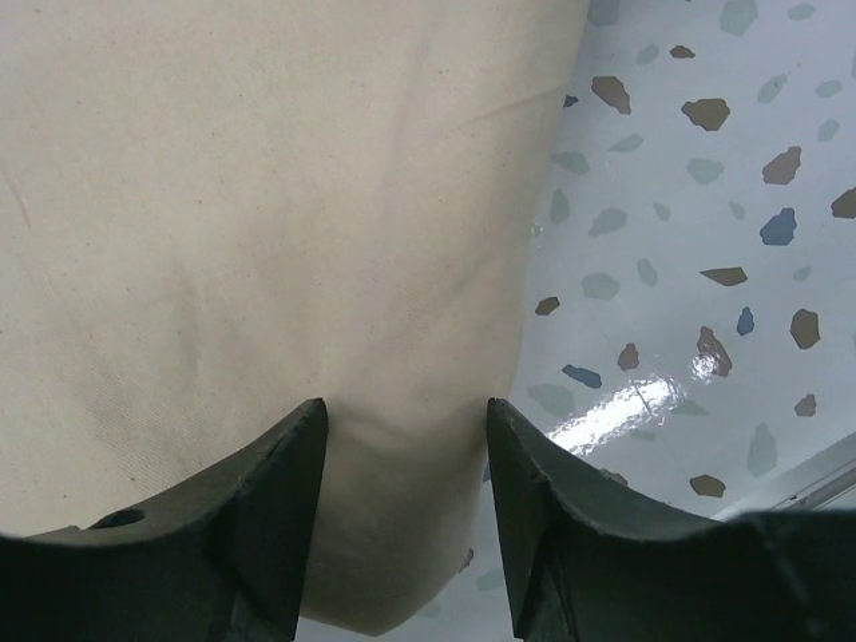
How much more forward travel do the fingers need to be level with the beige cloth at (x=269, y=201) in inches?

3.5

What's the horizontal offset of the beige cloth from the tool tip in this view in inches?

2.2 left

